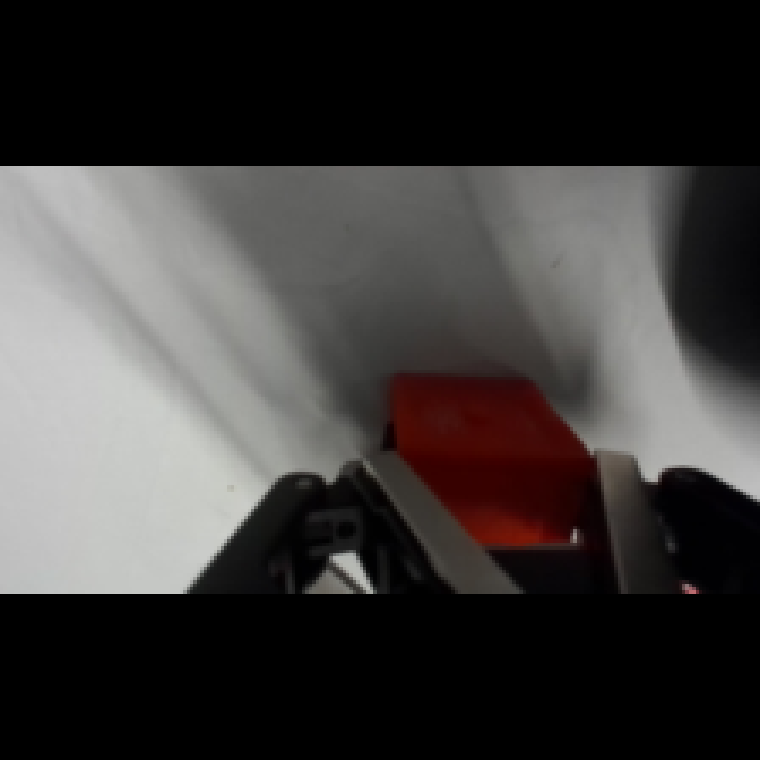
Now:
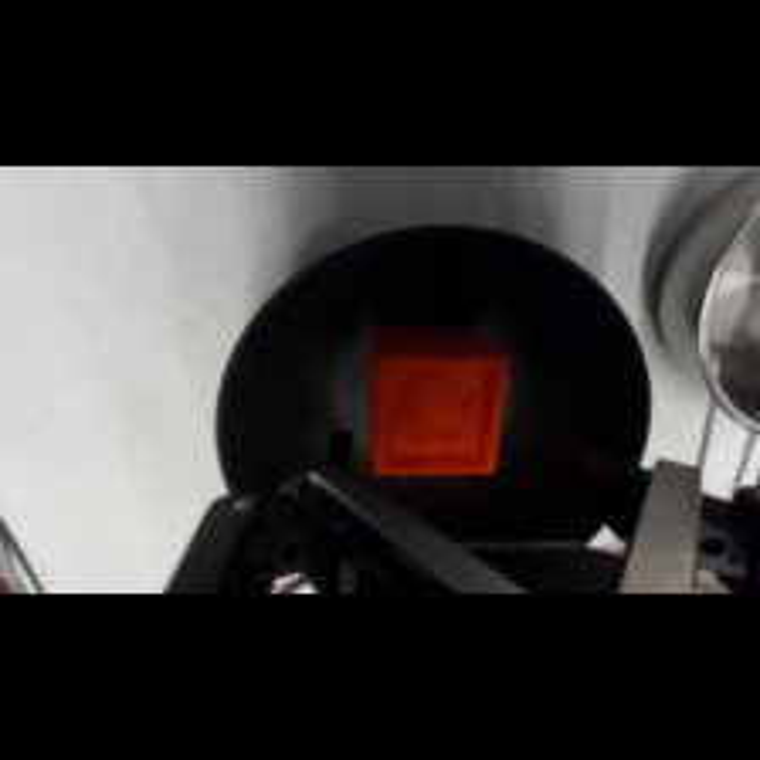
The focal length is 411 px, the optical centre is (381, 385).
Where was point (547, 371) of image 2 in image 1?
out of view
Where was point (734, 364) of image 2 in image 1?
out of view
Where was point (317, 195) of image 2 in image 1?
out of view
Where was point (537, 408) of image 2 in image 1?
out of view
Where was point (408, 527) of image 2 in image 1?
on the gripper
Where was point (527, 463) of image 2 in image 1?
out of view
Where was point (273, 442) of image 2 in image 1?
out of view
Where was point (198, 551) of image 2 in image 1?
on the gripper
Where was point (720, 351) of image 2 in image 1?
out of view
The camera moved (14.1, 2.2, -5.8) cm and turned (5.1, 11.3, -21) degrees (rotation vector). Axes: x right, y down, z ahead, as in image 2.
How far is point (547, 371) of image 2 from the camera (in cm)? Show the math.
Same point in image 1: out of view, so can't triangulate
Depth ≈ 20.7 cm
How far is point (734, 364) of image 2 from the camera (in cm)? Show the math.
Same point in image 1: out of view, so can't triangulate
Depth ≈ 21.3 cm
